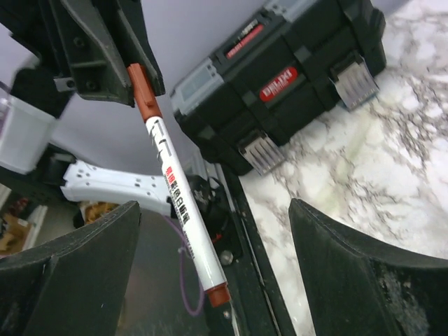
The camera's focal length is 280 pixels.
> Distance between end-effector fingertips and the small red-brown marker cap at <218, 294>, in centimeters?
Estimated at 4.7 cm.
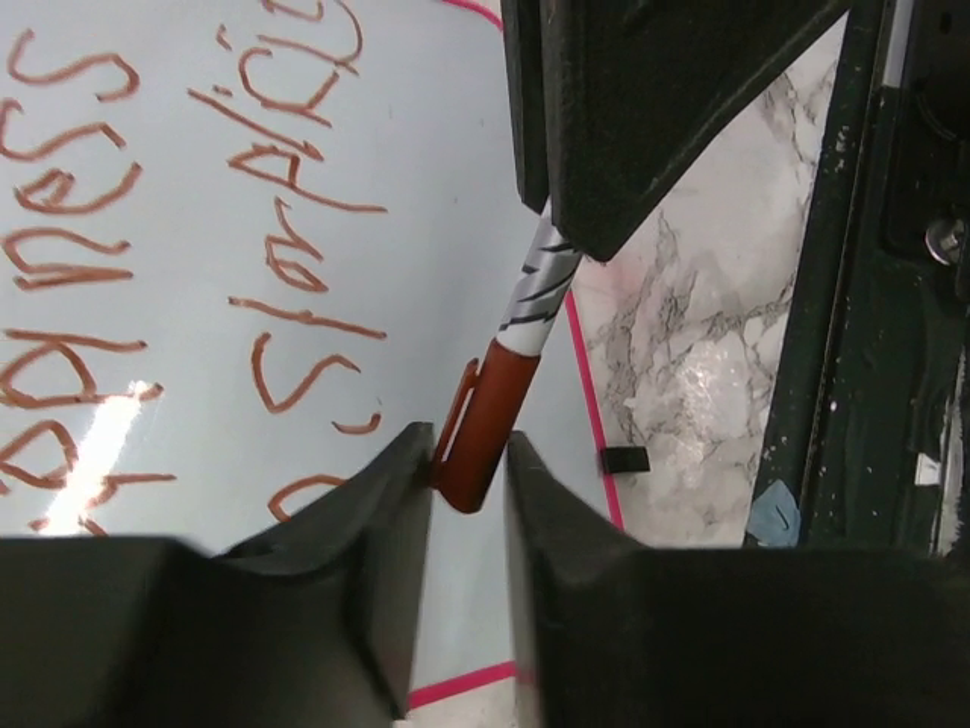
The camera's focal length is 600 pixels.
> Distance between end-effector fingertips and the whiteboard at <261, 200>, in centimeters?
Estimated at 15.8 cm.
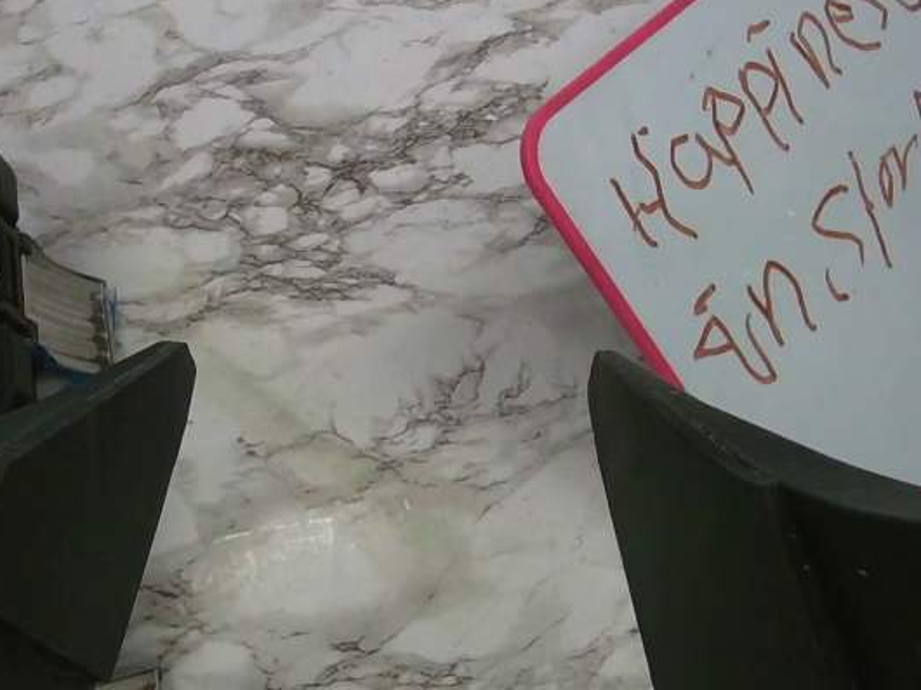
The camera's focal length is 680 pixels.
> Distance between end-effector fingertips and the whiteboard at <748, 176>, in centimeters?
Estimated at 23.8 cm.
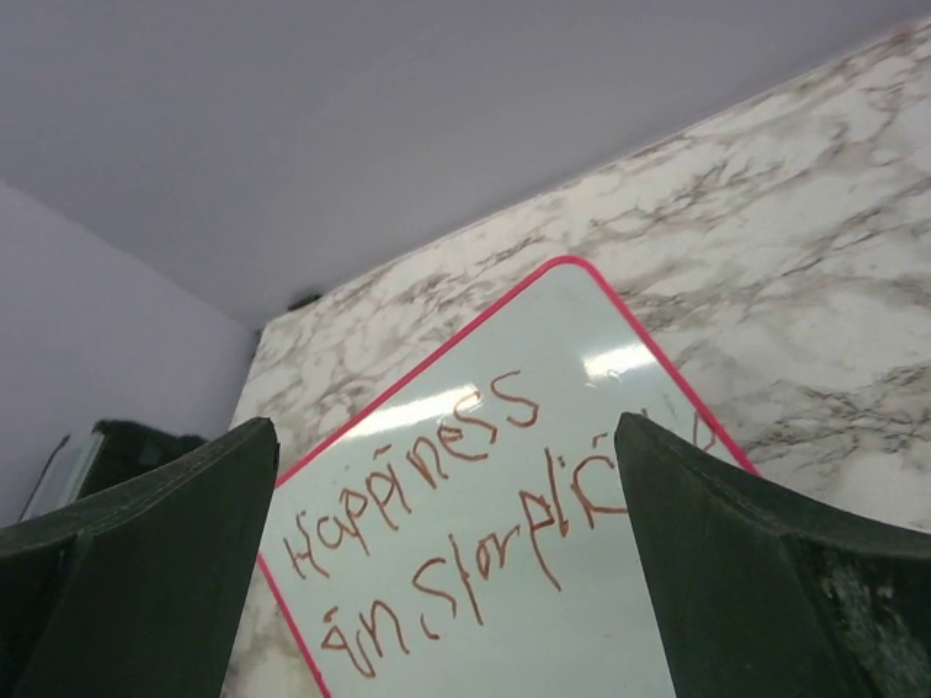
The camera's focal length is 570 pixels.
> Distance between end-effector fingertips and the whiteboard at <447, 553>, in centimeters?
Estimated at 28.1 cm.
